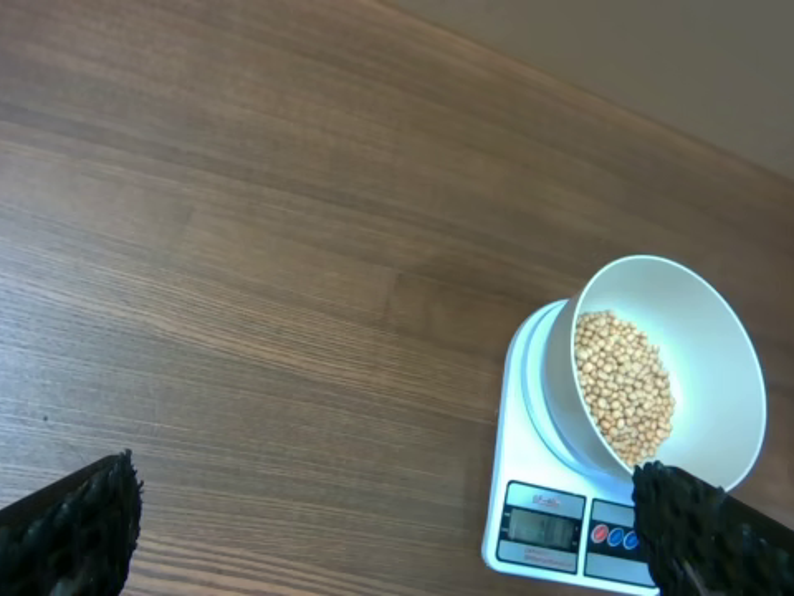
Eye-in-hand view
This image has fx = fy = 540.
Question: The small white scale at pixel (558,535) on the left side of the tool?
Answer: No.

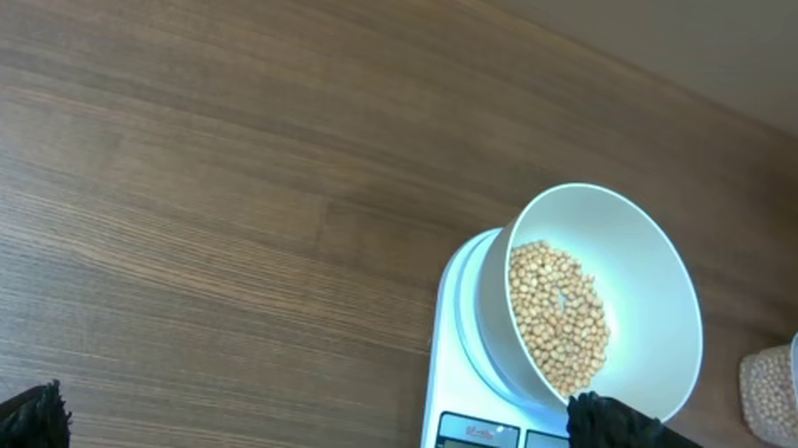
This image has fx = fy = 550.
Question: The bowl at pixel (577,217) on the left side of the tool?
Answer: No.

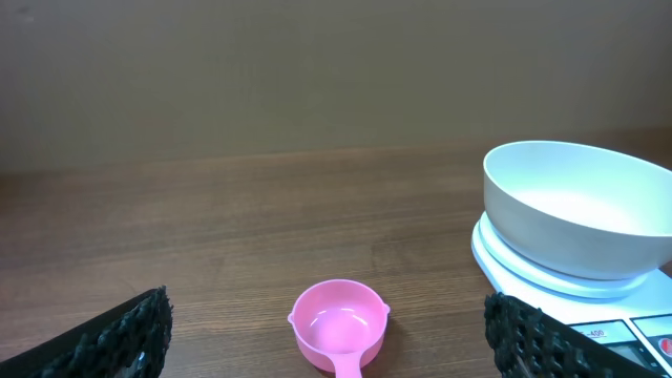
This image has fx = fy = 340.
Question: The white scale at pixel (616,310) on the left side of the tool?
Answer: No.

